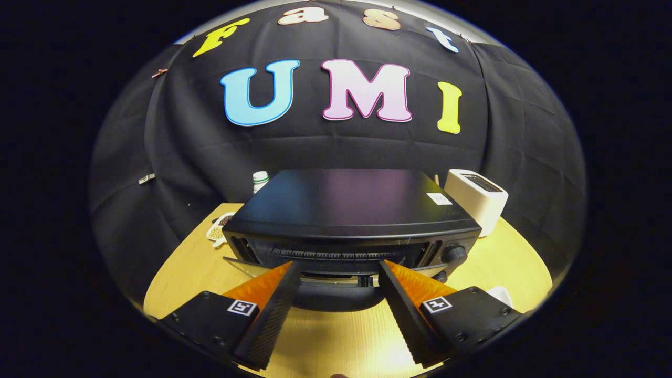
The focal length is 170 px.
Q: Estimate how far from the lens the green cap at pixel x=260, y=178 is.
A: About 40.9 centimetres
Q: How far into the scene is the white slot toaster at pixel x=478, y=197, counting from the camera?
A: About 34.1 centimetres
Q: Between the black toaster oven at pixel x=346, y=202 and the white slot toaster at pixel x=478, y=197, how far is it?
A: About 36.5 centimetres
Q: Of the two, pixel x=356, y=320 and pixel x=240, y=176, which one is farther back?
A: Pixel x=240, y=176
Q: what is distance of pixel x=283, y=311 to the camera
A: About 8.4 centimetres
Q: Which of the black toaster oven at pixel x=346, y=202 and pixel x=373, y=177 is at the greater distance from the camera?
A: Pixel x=373, y=177
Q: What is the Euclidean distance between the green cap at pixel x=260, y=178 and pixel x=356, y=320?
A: About 42.0 centimetres
